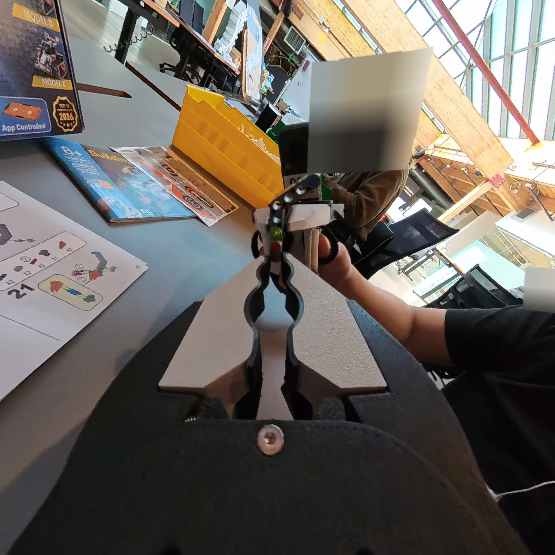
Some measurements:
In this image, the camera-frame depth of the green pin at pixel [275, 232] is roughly 135 millimeters.
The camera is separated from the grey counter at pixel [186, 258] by 271 millimeters.
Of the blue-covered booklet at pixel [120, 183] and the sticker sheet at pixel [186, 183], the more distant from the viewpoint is the sticker sheet.
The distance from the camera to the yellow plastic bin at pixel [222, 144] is 436 millimeters.
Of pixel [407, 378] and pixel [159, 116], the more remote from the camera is pixel [159, 116].
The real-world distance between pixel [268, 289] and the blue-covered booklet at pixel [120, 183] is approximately 225 millimeters.
